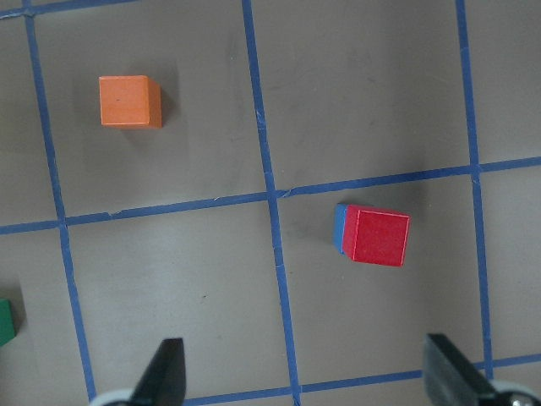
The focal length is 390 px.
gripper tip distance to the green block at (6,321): 0.439 meters
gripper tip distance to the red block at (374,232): 0.219 meters
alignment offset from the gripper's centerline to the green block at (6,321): 0.320 meters left, 0.111 meters down
